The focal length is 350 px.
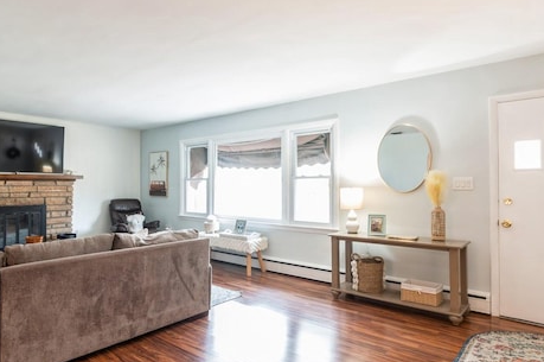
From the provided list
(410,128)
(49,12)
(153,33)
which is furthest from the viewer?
(410,128)

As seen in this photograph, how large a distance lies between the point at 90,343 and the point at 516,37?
12.9 ft

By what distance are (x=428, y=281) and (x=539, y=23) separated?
7.96 ft

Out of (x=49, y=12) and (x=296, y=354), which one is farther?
(x=296, y=354)

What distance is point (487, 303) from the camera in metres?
3.56

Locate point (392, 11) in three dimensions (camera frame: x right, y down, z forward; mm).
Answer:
(779, -1117, 2377)

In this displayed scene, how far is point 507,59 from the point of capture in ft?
11.4

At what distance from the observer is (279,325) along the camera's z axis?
10.2ft

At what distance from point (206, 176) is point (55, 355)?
3949 millimetres

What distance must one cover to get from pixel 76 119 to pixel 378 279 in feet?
17.6

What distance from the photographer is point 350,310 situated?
11.8 ft

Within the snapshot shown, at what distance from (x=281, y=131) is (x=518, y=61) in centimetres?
264

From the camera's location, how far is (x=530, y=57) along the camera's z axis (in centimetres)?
341

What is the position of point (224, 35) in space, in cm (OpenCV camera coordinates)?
(-37, -112, 263)

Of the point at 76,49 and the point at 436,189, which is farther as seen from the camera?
the point at 436,189

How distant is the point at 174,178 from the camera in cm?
634

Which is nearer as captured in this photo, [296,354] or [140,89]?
[296,354]

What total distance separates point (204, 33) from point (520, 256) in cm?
338

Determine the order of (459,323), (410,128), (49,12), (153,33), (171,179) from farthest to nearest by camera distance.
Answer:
(171,179) → (410,128) → (459,323) → (153,33) → (49,12)

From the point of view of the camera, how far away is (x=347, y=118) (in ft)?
14.4

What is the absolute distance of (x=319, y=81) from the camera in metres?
3.91

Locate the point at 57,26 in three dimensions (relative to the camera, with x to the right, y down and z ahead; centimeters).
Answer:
(-157, -112, 235)

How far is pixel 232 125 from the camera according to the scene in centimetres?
551
